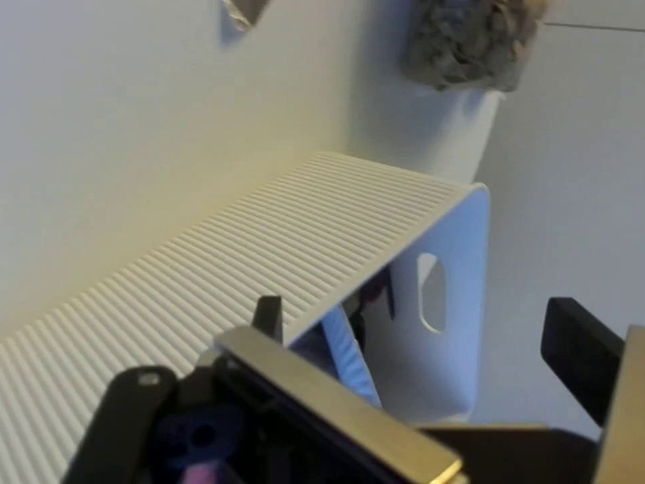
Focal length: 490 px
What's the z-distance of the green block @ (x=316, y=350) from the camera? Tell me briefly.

I can't spot any green block.

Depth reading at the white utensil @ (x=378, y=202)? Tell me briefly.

I can't spot any white utensil.

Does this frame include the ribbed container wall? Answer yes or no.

Yes.

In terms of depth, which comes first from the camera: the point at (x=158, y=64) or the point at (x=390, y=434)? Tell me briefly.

Going with the point at (x=390, y=434).

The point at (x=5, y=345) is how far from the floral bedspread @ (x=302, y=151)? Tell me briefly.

I'd need a view that shows the floral bedspread, and this one doesn't.

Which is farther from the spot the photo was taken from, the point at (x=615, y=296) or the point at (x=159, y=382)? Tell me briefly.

the point at (x=615, y=296)

